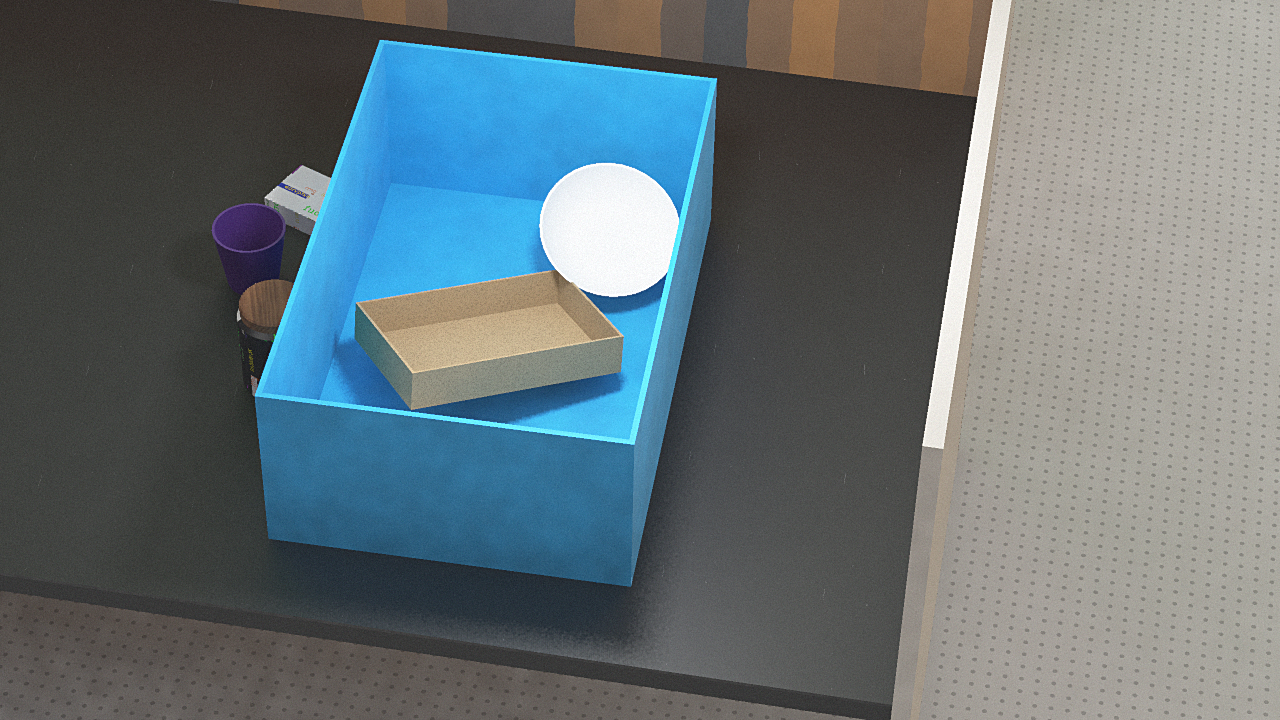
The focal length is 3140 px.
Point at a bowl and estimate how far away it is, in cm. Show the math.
Pixel: (609, 229)
Edges: (541, 214), (673, 244)
Apparent span = sqrt((673 - 541)^2 + (244 - 214)^2) = 135 px
Actual span ≈ 15.9 cm
Depth = focal length * actual span / apparent span = 3140 * 15.9 / 135 = 369.8 cm
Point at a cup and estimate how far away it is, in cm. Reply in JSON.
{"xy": [249, 244], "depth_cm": 372.0}
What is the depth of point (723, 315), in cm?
368.7
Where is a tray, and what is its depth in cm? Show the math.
Pixel: (487, 338)
Edges: (370, 358), (606, 319)
Apparent span = sqrt((606 - 370)^2 + (358 - 319)^2) = 239 px
Actual span ≈ 27.6 cm
Depth = focal length * actual span / apparent span = 3140 * 27.6 / 239 = 362.6 cm
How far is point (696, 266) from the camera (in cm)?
369.2
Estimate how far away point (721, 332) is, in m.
3.667
